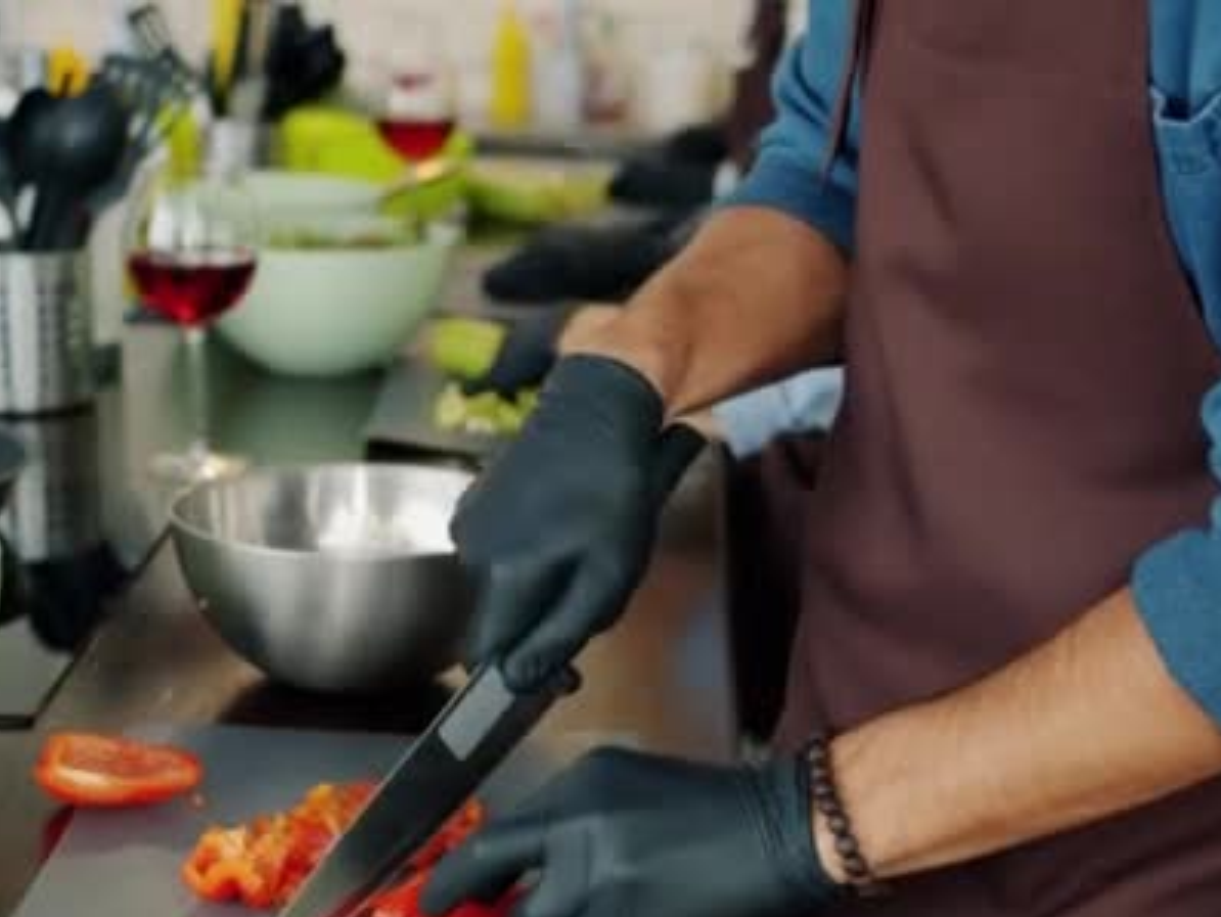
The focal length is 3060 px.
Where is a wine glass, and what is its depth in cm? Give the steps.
Position in the image: (191, 277)
Edge pixels: (191, 173), (194, 479)
Apparent size = sqrt((194 - 191)**2 + (479 - 173)**2) = 306 px
True size ~ 21.9 cm
Distance = focal length * true size / apparent size = 3060 * 21.9 / 306 = 219.0 cm
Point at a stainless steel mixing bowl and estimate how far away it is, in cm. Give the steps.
Position in the image: (329, 571)
Edge pixels: (173, 538), (470, 602)
Apparent size = sqrt((470 - 173)**2 + (602 - 538)**2) = 304 px
True size ~ 16.8 cm
Distance = focal length * true size / apparent size = 3060 * 16.8 / 304 = 169.1 cm
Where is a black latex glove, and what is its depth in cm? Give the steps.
Position in the image: (642, 857)
Edge pixels: (427, 884), (811, 835)
Apparent size = sqrt((811 - 427)**2 + (884 - 835)**2) = 387 px
True size ~ 18.6 cm
Distance = focal length * true size / apparent size = 3060 * 18.6 / 387 = 147.1 cm
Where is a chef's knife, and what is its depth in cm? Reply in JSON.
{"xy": [431, 783], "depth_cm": 148.9}
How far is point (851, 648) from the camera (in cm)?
166.4
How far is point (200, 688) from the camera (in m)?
1.731
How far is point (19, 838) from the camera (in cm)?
153.7
